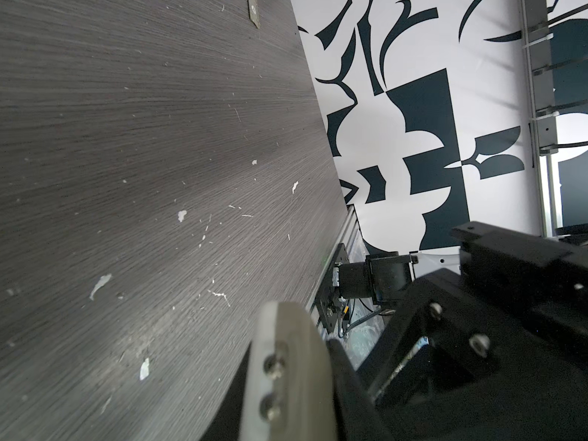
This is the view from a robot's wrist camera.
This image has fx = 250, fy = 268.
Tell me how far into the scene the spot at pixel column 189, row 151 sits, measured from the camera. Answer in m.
About 0.232 m from the camera.
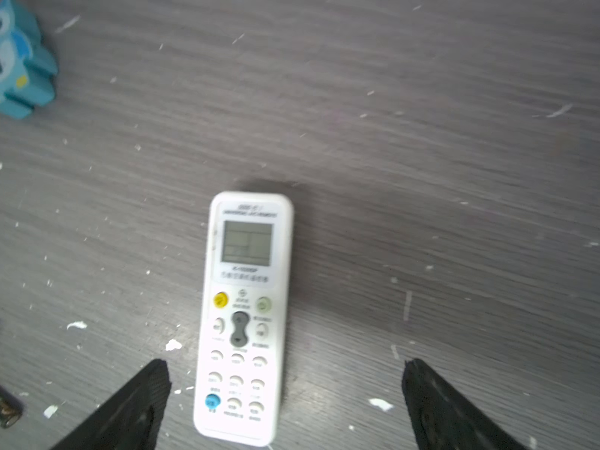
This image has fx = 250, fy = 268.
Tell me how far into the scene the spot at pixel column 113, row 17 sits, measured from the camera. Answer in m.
About 0.183 m from the camera.
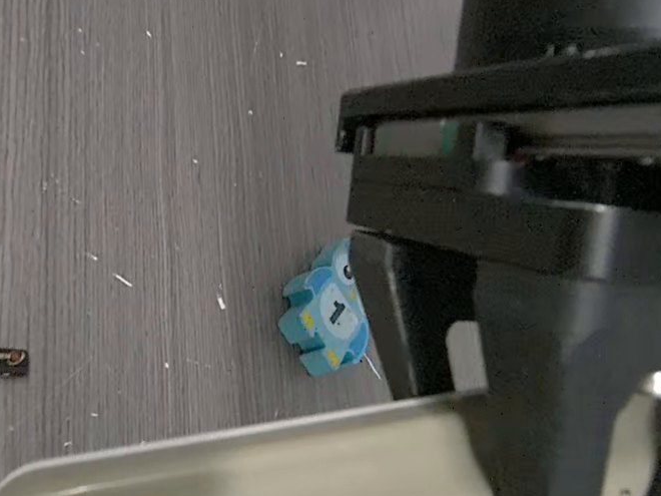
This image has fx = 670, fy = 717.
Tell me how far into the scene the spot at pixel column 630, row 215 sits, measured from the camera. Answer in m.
About 0.089 m from the camera.
